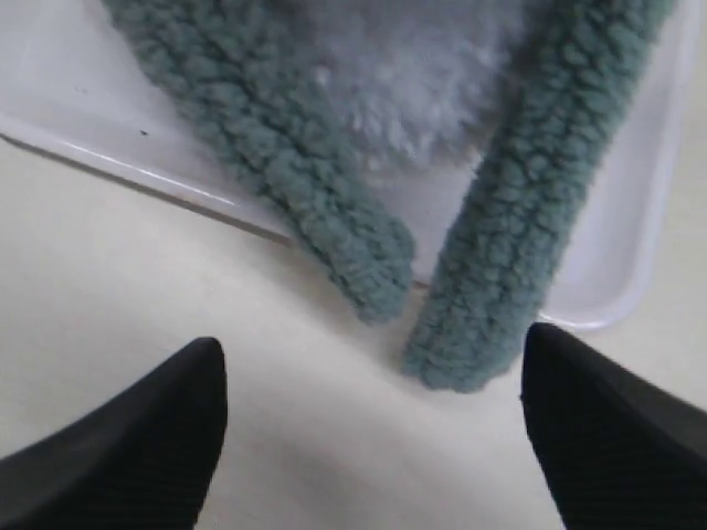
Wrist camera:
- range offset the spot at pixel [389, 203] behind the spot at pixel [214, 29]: 10.2 centimeters
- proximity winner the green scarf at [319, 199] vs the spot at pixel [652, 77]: the green scarf at [319, 199]
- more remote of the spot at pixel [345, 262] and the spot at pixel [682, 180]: the spot at pixel [682, 180]
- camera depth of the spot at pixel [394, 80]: 13.2 centimeters
